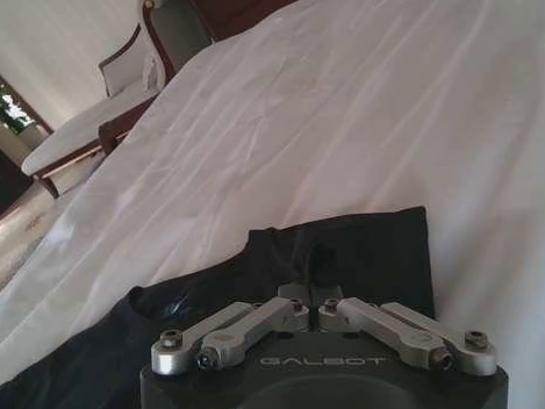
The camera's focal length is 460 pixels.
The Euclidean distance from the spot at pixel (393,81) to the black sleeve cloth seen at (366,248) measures 0.291 m.
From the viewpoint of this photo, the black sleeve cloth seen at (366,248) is 0.375 m away.
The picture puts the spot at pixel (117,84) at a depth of 3.720 m.
